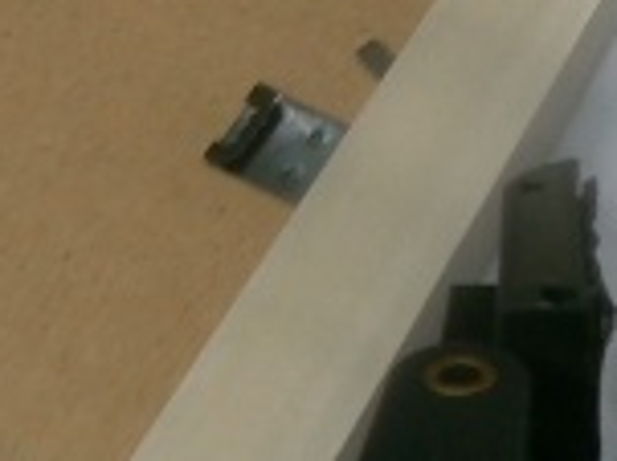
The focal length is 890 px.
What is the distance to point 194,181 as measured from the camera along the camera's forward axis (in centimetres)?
13.6

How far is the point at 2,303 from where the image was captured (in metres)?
0.135

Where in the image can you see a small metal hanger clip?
(275, 144)

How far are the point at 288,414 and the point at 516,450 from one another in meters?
0.042

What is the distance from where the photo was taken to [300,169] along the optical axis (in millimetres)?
132

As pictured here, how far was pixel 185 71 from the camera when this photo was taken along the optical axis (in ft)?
0.475

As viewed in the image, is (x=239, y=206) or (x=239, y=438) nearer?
(x=239, y=438)

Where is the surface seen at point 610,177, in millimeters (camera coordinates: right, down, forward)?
(46, -8, 131)

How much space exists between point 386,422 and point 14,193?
91 millimetres

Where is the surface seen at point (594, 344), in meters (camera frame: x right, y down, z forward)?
(0.025, 0.010, 0.075)

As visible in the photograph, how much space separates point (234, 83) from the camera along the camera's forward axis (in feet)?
0.465

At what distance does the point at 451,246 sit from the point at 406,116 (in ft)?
0.107

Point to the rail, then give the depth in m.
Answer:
(471, 140), 0.110 m

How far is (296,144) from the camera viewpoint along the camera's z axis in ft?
0.439

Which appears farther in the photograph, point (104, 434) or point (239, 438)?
point (104, 434)

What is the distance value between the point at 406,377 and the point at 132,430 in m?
0.060

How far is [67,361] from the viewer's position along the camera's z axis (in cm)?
12.9

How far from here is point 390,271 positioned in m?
0.107
